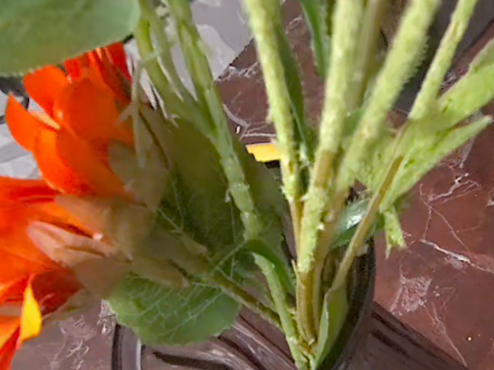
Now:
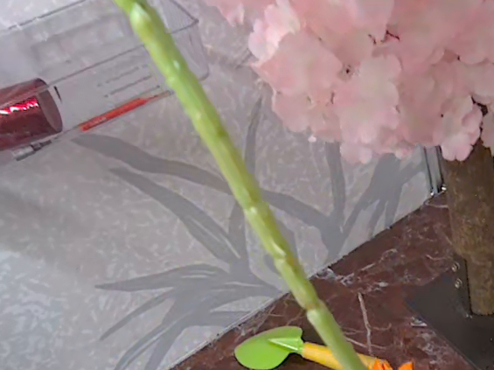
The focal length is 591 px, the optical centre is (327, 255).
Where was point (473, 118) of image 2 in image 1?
out of view
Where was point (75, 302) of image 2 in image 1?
out of view
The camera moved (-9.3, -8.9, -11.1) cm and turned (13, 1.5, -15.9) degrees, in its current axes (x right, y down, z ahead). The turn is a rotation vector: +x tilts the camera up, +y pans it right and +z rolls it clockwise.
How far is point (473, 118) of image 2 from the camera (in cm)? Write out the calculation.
Match in image 1: out of view, so can't triangulate
Estimated depth ≈ 45.0 cm
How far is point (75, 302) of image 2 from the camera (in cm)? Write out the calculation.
Match in image 1: out of view, so can't triangulate
Estimated depth ≈ 73.5 cm
